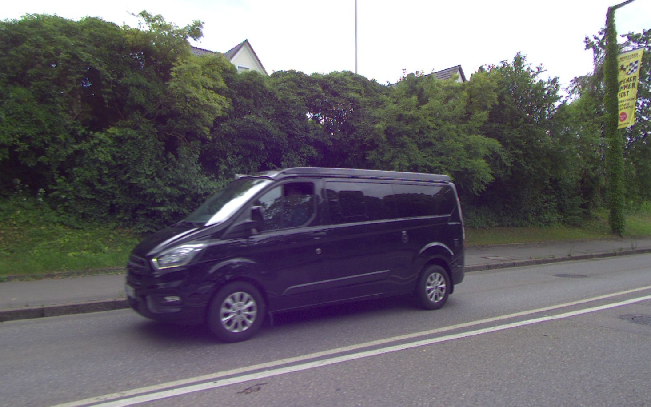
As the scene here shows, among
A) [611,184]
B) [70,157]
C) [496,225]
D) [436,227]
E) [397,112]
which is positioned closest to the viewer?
[436,227]

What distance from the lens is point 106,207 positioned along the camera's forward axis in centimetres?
1123

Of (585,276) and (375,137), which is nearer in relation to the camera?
(585,276)

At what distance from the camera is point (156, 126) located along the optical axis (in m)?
11.6

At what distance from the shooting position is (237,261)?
5.21 meters

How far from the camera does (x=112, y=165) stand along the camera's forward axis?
1085cm

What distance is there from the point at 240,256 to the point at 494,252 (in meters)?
10.1

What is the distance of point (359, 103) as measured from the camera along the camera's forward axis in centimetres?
1490

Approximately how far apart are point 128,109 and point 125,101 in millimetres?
269

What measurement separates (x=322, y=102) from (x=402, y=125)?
273 cm

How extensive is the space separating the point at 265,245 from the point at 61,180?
25.1 feet

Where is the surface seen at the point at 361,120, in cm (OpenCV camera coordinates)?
(117, -263, 1446)

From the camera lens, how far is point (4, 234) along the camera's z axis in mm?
9201

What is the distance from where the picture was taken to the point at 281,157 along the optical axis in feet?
44.8

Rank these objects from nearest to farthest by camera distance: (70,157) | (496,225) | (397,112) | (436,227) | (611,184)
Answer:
1. (436,227)
2. (70,157)
3. (397,112)
4. (496,225)
5. (611,184)

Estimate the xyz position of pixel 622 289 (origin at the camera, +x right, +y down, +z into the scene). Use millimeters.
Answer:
(5309, 1488, 8188)

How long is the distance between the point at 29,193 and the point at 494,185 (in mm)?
18161

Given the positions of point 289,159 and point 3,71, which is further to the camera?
point 289,159

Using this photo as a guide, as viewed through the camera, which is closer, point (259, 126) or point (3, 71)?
point (3, 71)

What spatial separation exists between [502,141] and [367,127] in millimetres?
7702

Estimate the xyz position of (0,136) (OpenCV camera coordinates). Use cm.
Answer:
(-707, -140, 908)

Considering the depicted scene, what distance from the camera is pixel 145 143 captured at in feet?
35.7

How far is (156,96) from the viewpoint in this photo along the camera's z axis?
1138cm
